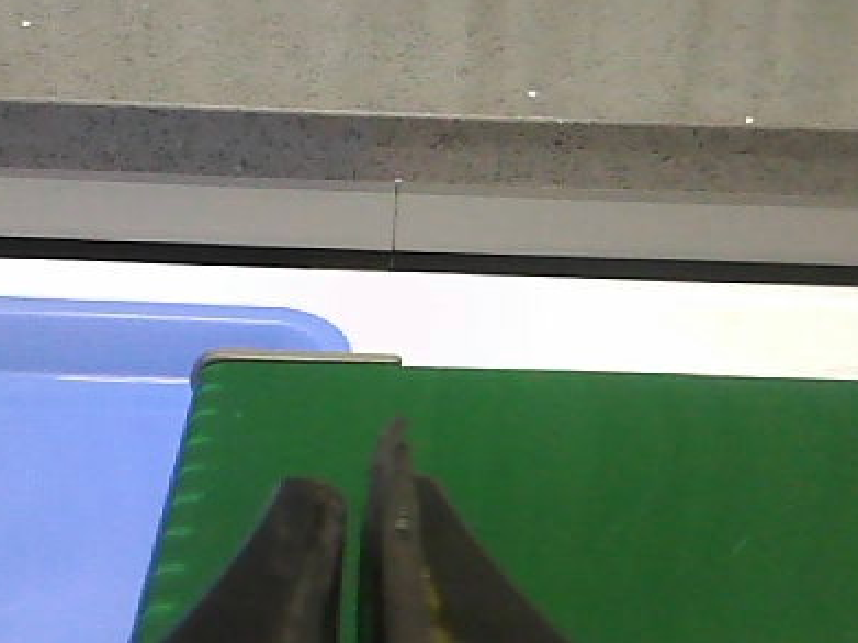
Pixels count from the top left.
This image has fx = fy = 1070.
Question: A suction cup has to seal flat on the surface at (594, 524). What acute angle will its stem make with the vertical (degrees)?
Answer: 2

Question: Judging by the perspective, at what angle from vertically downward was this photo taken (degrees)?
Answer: 56

